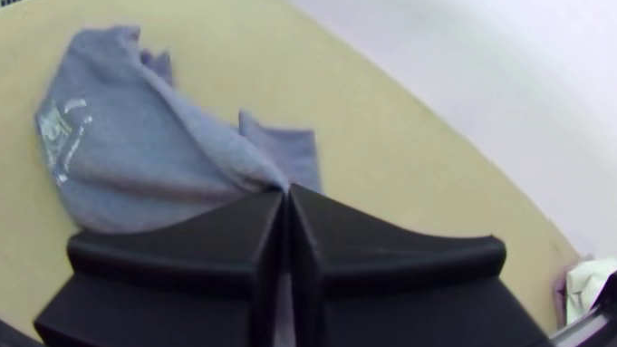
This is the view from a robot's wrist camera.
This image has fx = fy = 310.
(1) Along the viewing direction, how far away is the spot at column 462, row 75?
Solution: Roughly 17.8 inches
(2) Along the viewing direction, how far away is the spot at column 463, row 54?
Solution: Roughly 17.0 inches
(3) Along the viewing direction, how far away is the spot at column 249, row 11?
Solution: Roughly 18.5 inches
